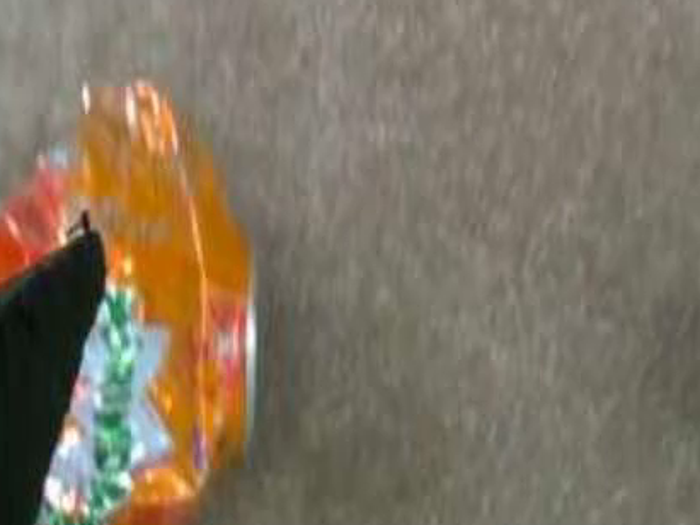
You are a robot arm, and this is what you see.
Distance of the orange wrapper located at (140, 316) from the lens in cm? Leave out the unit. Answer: 21.5
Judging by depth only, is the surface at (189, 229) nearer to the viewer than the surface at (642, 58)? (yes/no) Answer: yes
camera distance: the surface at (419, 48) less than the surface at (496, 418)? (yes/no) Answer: no
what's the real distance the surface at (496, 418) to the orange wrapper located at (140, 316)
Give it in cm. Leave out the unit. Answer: 10.3
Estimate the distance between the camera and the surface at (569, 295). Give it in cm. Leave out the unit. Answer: 25.2
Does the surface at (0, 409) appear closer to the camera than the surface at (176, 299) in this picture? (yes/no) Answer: yes
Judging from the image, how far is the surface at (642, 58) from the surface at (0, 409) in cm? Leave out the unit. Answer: 24.0
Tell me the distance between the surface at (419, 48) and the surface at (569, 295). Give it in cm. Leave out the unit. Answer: 8.1
